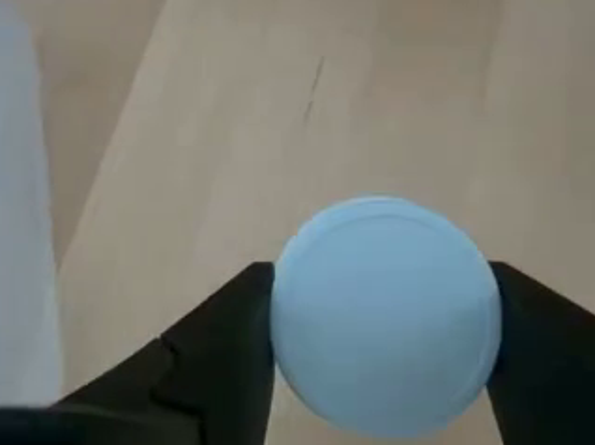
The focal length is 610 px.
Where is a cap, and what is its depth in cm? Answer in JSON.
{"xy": [386, 313], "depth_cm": 9.9}
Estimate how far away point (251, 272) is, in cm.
10.1
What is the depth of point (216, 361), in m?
0.069
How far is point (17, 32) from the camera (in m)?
0.264
